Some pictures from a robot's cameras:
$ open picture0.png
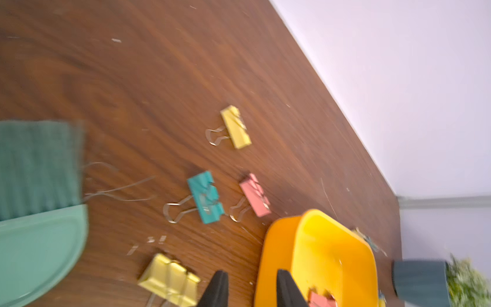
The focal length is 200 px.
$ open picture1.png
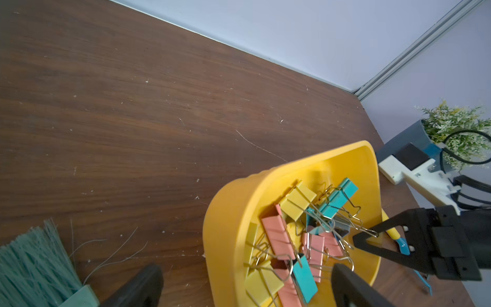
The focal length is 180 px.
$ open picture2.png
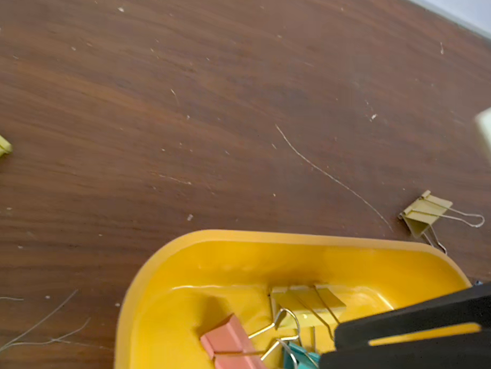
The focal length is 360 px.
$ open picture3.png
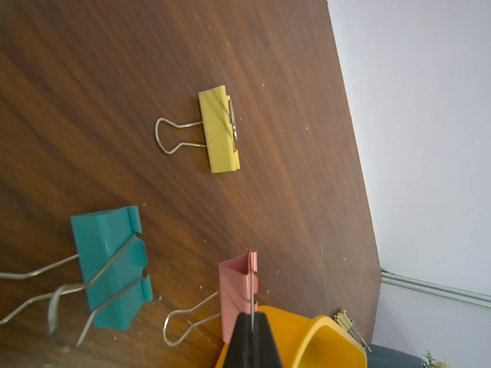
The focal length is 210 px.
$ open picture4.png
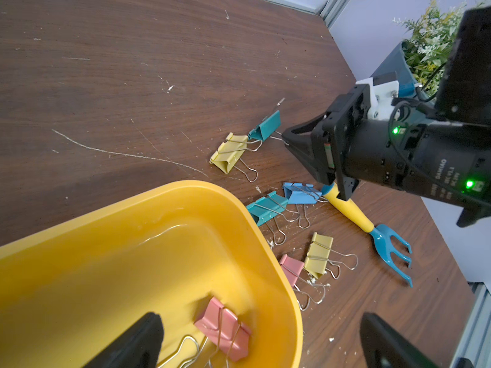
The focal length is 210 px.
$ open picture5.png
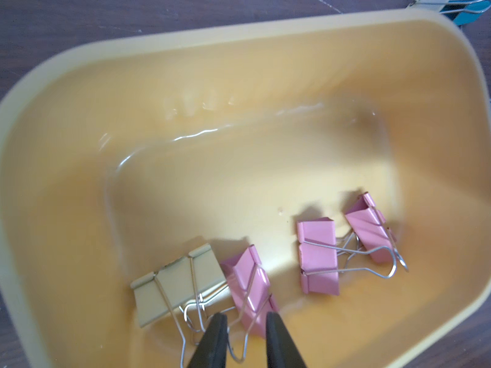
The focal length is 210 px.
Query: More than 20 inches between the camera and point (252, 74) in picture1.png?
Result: no
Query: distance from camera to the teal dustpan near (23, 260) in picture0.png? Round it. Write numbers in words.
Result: five inches
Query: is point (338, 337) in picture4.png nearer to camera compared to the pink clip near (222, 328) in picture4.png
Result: no
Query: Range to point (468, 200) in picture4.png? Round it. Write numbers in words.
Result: five inches
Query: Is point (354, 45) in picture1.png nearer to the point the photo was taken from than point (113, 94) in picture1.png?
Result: no
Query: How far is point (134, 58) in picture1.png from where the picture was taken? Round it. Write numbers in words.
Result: twelve inches
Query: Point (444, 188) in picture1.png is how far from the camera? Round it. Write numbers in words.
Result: eight inches
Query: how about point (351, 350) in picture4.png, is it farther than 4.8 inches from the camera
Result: yes
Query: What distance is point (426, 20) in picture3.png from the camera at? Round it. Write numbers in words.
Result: eleven inches
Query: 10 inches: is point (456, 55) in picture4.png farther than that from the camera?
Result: no
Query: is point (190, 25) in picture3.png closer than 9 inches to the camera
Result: yes
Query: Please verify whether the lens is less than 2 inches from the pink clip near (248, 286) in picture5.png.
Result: no
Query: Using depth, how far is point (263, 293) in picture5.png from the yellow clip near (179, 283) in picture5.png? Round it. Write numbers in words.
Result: two inches
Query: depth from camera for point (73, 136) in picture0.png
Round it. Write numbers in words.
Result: seven inches
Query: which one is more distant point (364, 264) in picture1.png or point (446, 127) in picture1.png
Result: point (446, 127) in picture1.png
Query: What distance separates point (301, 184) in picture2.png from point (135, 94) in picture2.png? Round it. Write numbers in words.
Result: six inches
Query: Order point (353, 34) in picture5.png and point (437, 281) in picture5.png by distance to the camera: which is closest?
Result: point (353, 34) in picture5.png
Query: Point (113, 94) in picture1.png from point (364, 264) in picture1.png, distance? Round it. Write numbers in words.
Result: sixteen inches
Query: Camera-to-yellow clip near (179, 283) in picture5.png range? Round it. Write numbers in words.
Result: five inches
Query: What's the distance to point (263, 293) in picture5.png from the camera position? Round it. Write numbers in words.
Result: five inches
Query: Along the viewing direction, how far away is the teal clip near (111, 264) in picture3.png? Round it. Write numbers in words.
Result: four inches
